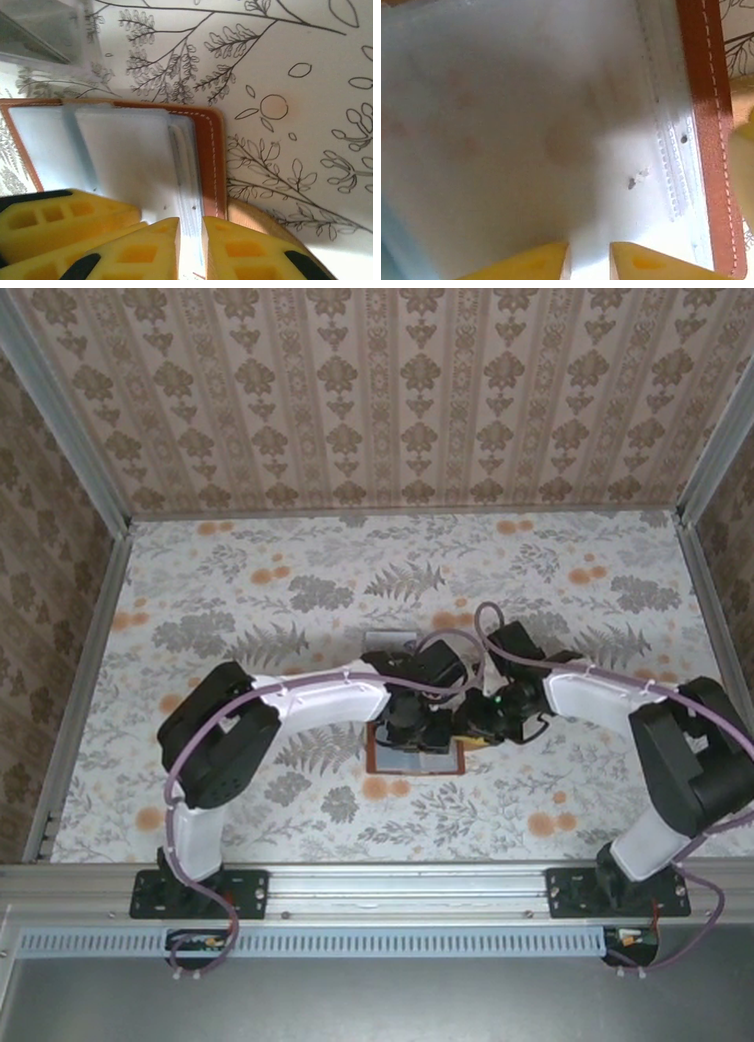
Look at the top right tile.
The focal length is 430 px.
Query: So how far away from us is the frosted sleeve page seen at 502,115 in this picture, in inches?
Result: 3.3
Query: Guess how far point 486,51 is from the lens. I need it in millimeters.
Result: 78
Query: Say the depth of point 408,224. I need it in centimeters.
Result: 8.8
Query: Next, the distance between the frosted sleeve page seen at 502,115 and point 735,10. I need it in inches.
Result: 2.3
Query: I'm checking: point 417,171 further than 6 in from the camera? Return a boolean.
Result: false
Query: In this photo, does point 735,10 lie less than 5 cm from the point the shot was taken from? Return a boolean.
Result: false
